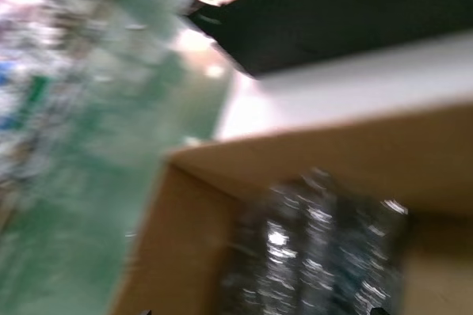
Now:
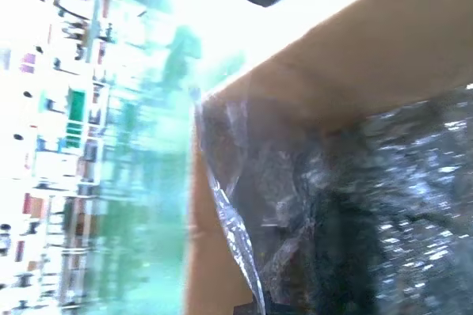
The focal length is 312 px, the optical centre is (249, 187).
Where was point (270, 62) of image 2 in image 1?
[243, 141]
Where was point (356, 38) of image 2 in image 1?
[312, 148]
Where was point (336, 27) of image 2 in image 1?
[299, 136]
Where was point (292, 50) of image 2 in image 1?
[263, 139]
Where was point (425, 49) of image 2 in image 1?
[360, 170]
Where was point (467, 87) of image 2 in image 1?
[387, 203]
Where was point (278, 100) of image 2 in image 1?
[241, 168]
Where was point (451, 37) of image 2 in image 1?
[378, 169]
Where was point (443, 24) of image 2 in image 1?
[374, 159]
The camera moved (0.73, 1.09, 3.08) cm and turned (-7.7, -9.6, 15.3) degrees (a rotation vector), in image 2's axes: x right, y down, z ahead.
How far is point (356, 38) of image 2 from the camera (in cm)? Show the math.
In image 1: (312, 148)
Lens distortion: small
Corrected for the turn = (312, 148) rotated by (7.7, 9.6, -15.3) degrees = (351, 78)
Parallax in y = 78 - 38 = 40 px
Pixels from centre = 78 - 187 = -109 px
Depth = (focal length * move down - pixels from centre * move ahead) / parallax = (312 * 1.09 - (-109) * 3.08) / 40 = (340.08 - (-335.72)) / 40 = 675.8 / 40 = 16.9 cm
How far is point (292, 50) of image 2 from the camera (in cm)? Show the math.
In image 1: (263, 139)
Lens distortion: small
Corrected for the turn = (263, 139) rotated by (7.7, 9.6, -15.3) degrees = (297, 85)
Parallax in y = 85 - 50 = 35 px
Pixels from centre = 85 - 187 = -102 px
Depth = (focal length * move down - pixels from centre * move ahead) / parallax = (312 * 1.09 - (-102) * 3.08) / 35 = (340.08 - (-314.16)) / 35 = 654.24 / 35 = 18.7 cm
